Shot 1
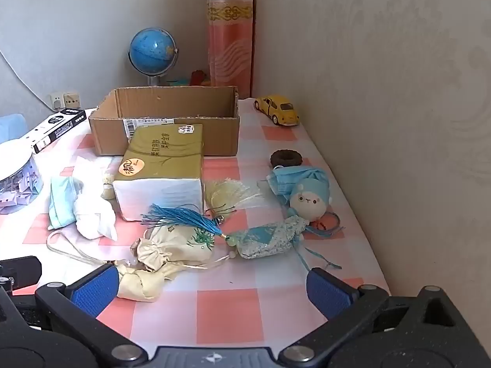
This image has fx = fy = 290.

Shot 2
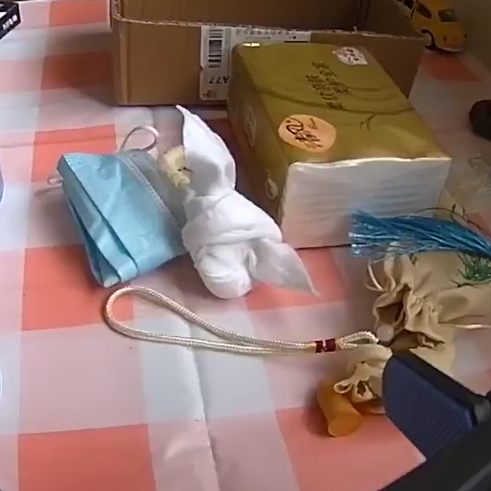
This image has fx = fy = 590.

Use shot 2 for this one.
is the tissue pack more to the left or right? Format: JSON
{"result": "right"}

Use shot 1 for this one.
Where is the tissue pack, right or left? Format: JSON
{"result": "left"}

